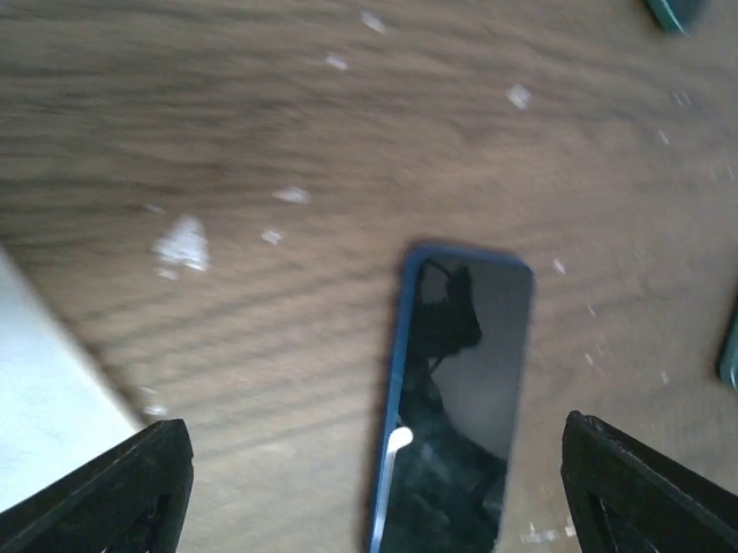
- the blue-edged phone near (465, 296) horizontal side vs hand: right
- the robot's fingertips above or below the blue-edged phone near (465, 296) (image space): below
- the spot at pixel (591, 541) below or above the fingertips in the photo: below
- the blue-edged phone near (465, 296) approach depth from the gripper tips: 4 inches
